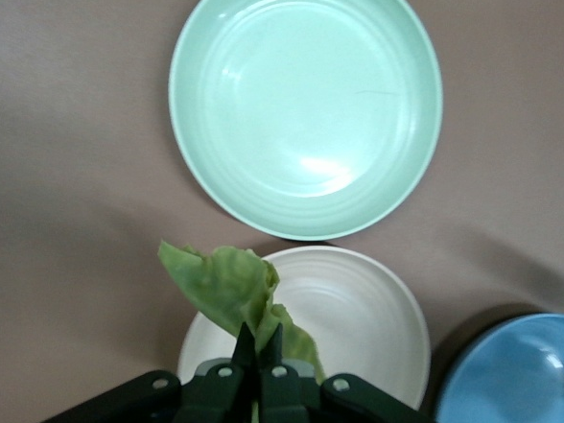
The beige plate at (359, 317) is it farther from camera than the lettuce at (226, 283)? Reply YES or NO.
YES.
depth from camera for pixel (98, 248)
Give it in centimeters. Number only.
26.8
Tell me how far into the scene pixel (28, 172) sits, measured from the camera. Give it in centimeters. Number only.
25.5
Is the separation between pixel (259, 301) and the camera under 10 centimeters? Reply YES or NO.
NO.
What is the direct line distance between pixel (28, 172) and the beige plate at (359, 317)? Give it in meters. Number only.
0.266
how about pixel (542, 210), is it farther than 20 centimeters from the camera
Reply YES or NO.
YES.
